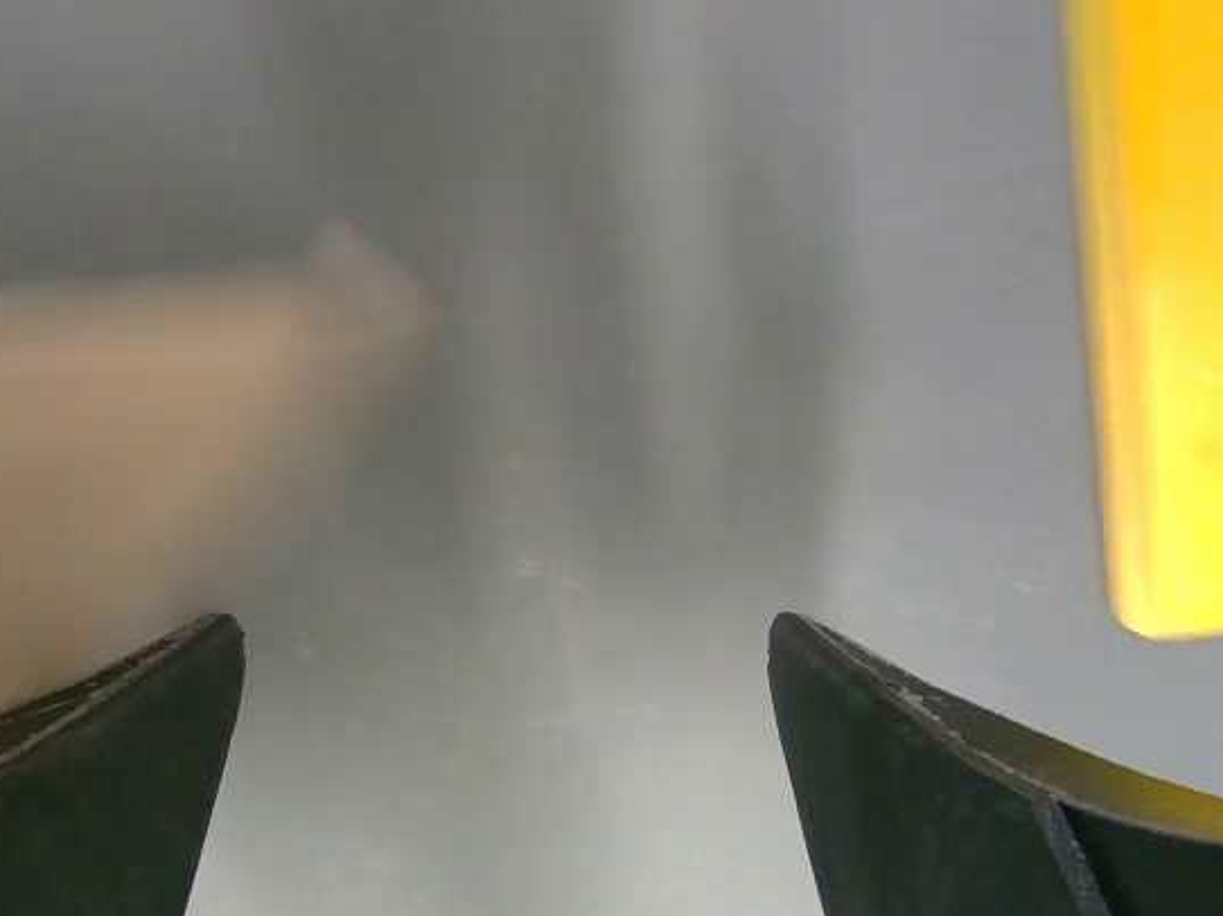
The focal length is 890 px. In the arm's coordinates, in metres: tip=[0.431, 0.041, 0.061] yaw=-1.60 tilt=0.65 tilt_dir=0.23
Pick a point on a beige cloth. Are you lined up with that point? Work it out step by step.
Beige cloth: at (46, 470)
Where the gripper would land if it went straight down: (544, 559)
Error right in the picture ≈ -0.113 m
Error up in the picture ≈ 0.016 m
Picture right, in the arm's axes = (cos(yaw), sin(yaw)) = (cos(-1.60), sin(-1.60)) = (-0.029, -1.000)
Picture up, in the arm's axes = (-sin(yaw), cos(yaw)) = (1.000, -0.029)
Move = error right × picture right + error up × picture up = -0.113 × (-0.029, -1.000) + 0.016 × (1.000, -0.029) = (0.019, 0.113) m
New position = tip + move = (0.431, 0.041) + (0.019, 0.113) = (0.450, 0.154) m
Distance to move = √(0.019² + 0.113²) = 0.115 m
Lined up (within 0.02 m)? 0.115 ≥ 0.02, so no
